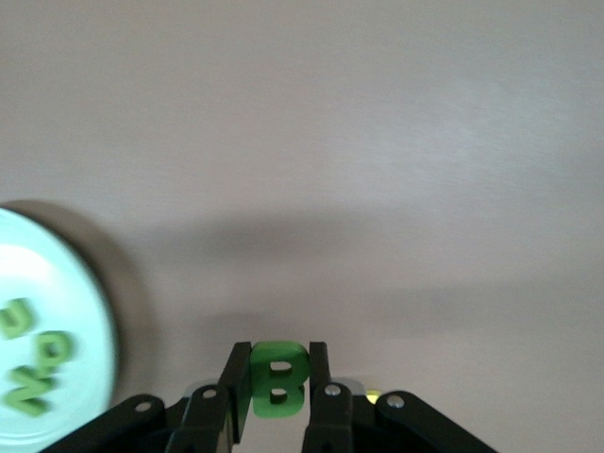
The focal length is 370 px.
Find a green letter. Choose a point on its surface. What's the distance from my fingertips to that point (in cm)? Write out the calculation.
Where the fingertips would meet: at (280, 360), depth ~ 16.4 cm
Green letter: at (277, 384), depth ~ 15.6 cm
Ahead = object depth - fingertip depth = 15.6 - 16.4 = -0.8 cm
Right of the fingertips ~ 0.0 cm
Down from the fingertips ~ 0.7 cm
Distance = sqrt(ahead**2 + right**2 + down**2) = sqrt((-0.8)**2 + 0.0**2 + 0.7**2) = 1.1 cm
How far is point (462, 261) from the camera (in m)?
0.230
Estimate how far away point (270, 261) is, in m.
0.242
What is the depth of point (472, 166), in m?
0.223
